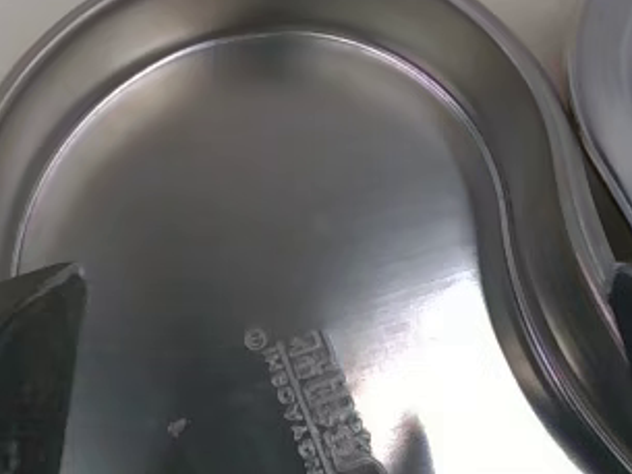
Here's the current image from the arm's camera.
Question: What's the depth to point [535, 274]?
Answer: Approx. 15.6 centimeters.

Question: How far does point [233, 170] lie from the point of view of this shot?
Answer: Approx. 16.3 centimeters.

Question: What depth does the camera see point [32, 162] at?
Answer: Approx. 15.7 centimeters.

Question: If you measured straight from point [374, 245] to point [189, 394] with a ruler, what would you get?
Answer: Approx. 4.6 centimeters.

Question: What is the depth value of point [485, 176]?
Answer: Approx. 17.1 centimeters.

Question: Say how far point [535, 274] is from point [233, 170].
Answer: Approx. 6.2 centimeters.

